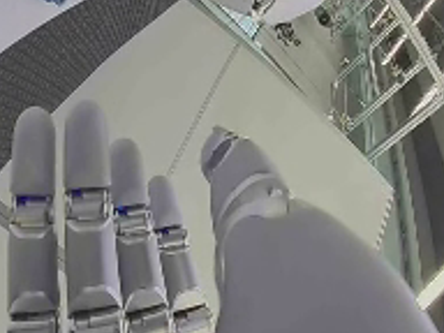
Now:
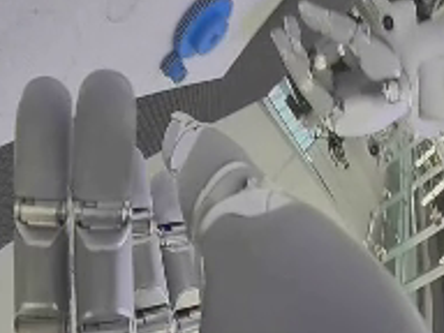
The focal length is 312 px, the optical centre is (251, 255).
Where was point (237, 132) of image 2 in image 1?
[171, 36]
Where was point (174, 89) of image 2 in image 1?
[61, 13]
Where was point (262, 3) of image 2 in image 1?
out of view
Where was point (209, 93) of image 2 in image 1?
[117, 2]
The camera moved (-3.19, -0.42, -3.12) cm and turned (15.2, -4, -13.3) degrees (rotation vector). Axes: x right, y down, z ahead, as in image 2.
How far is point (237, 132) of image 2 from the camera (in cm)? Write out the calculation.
In image 1: (171, 36)
Lens distortion: too large to triangulate
Estimated depth ~ 104.0 cm
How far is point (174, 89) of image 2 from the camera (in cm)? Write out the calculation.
In image 1: (61, 13)
Lens distortion: too large to triangulate
Estimated depth ~ 32.4 cm
